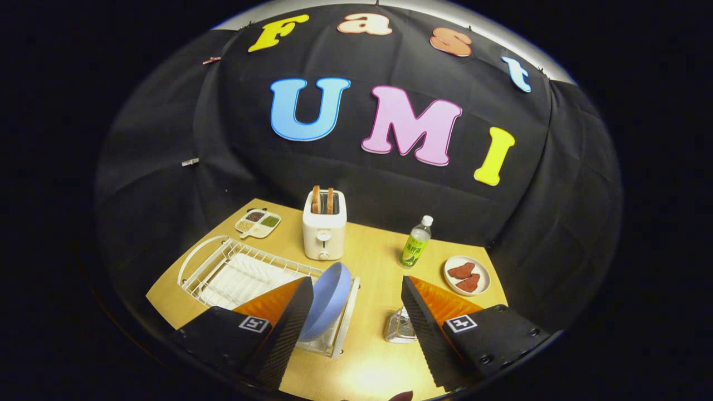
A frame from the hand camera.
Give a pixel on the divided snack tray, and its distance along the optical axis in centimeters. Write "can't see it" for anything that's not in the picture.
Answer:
(258, 223), 61 centimetres
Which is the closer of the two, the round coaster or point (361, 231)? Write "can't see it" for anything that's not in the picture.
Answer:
can't see it
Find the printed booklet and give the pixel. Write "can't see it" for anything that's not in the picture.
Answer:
can't see it
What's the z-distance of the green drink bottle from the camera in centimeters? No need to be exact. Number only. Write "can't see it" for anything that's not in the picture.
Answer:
49
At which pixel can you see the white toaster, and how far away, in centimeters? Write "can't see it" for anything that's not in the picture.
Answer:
(325, 231), 47 centimetres
